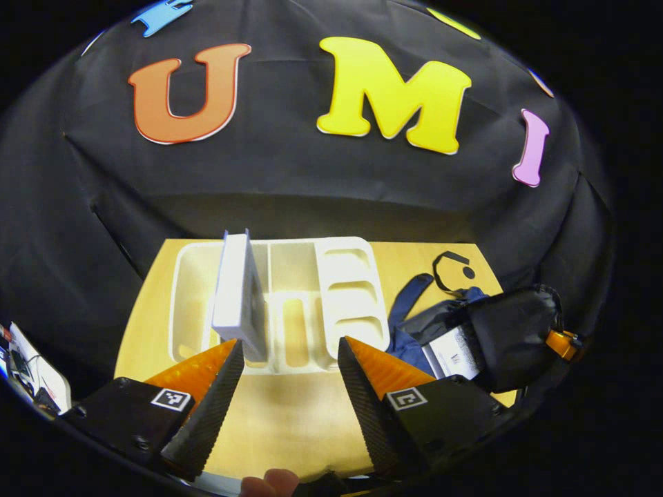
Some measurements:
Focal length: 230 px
| closest to lens, the worktop at (284,413) or the book at (236,293) | the book |
| true distance the white shelf at (349,290) to the spot at pixel (246,329) | 16.5 centimeters |
| closer to camera (the spot at pixel (337,275) vs the spot at pixel (246,329)) | the spot at pixel (246,329) |
| the white shelf at (349,290)/the spot at pixel (408,212) farther from lens | the spot at pixel (408,212) |
| further back: the spot at pixel (178,284) or the spot at pixel (411,134) | the spot at pixel (411,134) |
| range to the spot at pixel (188,326) | 29.3 centimeters |
